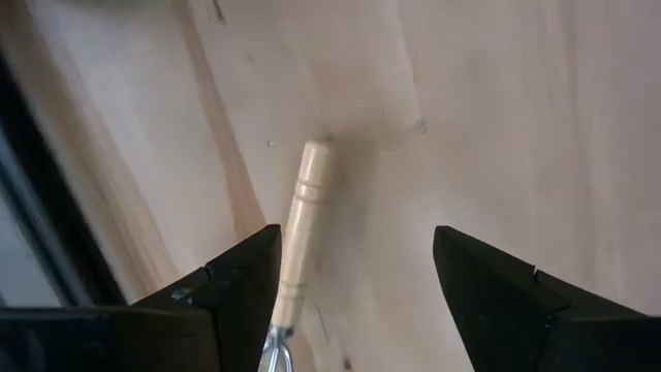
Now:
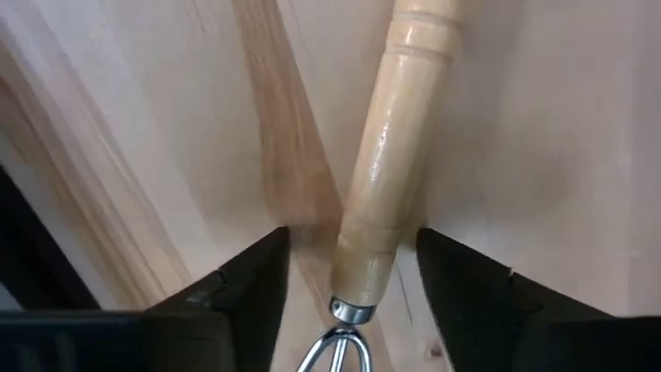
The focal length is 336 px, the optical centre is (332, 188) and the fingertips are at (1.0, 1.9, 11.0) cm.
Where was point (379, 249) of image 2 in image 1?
[293, 294]
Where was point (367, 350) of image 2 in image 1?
[290, 359]
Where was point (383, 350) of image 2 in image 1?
[310, 360]
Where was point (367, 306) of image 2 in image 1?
[288, 328]
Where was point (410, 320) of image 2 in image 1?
[327, 340]
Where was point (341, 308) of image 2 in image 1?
[273, 328]
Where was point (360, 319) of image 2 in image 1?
[285, 336]
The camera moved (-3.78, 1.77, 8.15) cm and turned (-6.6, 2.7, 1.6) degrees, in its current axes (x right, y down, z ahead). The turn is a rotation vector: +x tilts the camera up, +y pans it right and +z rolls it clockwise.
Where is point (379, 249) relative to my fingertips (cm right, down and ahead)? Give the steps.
In image 1: (293, 294)
Lens distortion: small
Corrected for the turn = (293, 294) rotated by (6.6, -2.7, -1.6) degrees = (281, 255)
Disparity in x = 281 - 379 = -98 px
Pixels from centre = 281 - 332 = -51 px
Depth = (focal length * move right - pixels from centre * move ahead) / disparity = (336 * (-3.78) - (-51) * 8.15) / (-98) = (-1270.08 - (-415.65)) / (-98) = -854.43 / (-98) = 8.7 cm
Right of the camera = (x - centre x) * depth / focal length = (379 - 332) * 8.7 / 336 = 1.2 cm
Down from the camera = (y - centre y) * depth / focal length = (249 - 188) * 8.7 / 336 = 1.6 cm
Offset = (right, down, depth) - fingertips = (1.2, 1.6, 8.7) - (1.0, 1.9, 11.0) = (0.2, -0.3, -2.3) cm
Between the fingers? maybe
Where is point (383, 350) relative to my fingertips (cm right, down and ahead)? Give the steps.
In image 1: (310, 360)
Lens distortion: small
Corrected for the turn = (310, 360) rotated by (6.6, -2.7, -1.6) degrees = (300, 315)
Disparity in x = 300 - 383 = -83 px
Pixels from centre = 300 - 332 = -32 px
Depth = (focal length * move right - pixels from centre * move ahead) / disparity = (336 * (-3.78) - (-32) * 8.15) / (-83) = (-1270.08 - (-260.8)) / (-83) = -1009.28 / (-83) = 12.2 cm
Right of the camera = (x - centre x) * depth / focal length = (383 - 332) * 12.2 / 336 = 1.9 cm
Down from the camera = (y - centre y) * depth / focal length = (350 - 188) * 12.2 / 336 = 5.9 cm
Offset = (right, down, depth) - fingertips = (1.9, 5.9, 12.2) - (1.0, 1.9, 11.0) = (0.9, 4.0, 1.2) cm
Between the fingers? no
